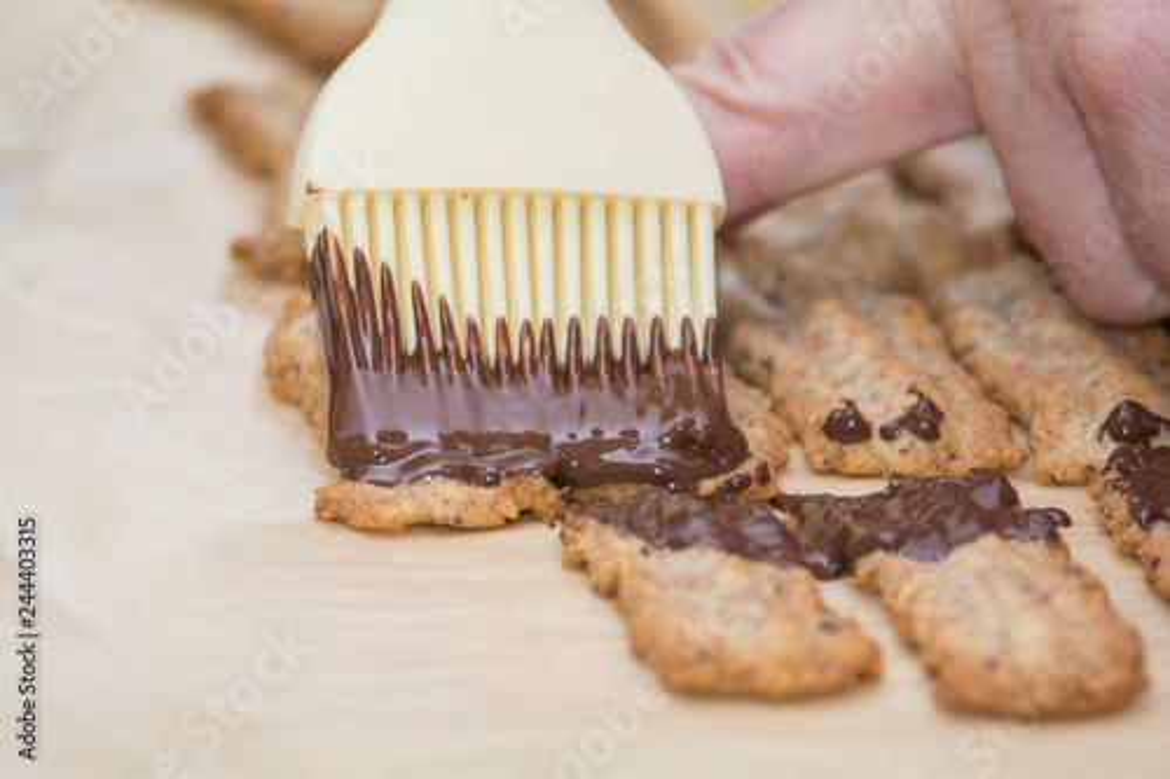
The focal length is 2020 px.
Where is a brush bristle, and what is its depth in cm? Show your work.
Position in the image: (532, 258)
Endpoints: (307, 235), (714, 281)
Span in the image = sqrt((714 - 307)**2 + (281 - 235)**2) = 410 px
Actual span ~ 4.0 cm
Depth = focal length * actual span / span in the image = 2020 * 4.0 / 410 = 19.7 cm
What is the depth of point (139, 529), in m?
0.19
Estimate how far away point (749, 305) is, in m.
0.24
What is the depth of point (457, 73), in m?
0.20
